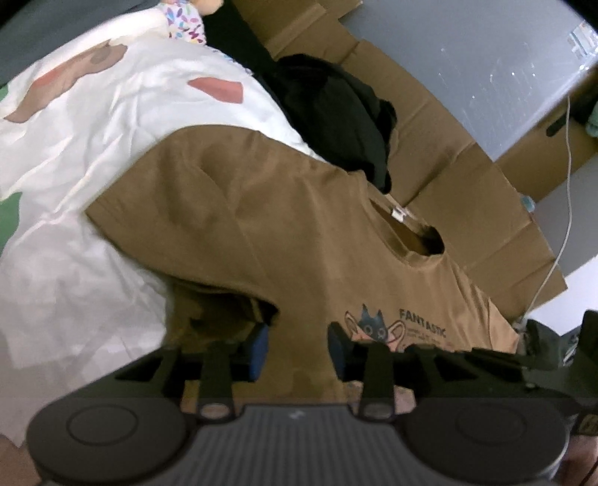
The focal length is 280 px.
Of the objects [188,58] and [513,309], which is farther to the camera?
[513,309]

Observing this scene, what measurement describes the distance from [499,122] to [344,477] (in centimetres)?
63.8

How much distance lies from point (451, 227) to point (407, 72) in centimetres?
33.5

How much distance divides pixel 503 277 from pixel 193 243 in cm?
65.6

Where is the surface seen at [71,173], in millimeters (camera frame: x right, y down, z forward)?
(-209, -83, 181)

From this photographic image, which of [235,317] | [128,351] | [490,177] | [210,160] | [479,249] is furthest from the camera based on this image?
[479,249]

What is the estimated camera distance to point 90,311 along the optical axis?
0.14 m

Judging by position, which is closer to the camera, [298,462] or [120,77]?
[298,462]

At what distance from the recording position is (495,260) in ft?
1.71

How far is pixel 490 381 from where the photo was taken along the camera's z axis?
60mm

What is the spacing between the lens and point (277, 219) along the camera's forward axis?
283mm

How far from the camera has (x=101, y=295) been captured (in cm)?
15.6

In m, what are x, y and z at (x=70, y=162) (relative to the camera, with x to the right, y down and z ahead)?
(-0.216, -0.095, 0.182)

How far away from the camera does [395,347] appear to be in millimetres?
296

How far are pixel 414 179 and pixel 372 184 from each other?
0.17 m

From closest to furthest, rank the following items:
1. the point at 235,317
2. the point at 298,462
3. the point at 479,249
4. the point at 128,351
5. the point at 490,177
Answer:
the point at 298,462 → the point at 128,351 → the point at 235,317 → the point at 490,177 → the point at 479,249

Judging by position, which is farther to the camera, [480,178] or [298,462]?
[480,178]

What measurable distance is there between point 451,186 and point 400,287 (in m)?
0.29

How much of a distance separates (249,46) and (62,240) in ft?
1.60

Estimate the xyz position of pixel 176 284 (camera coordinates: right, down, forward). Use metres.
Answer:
(-0.093, 0.016, 0.197)

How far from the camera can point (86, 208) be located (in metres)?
0.18

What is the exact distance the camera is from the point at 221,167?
0.26 meters

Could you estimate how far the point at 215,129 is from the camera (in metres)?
0.26
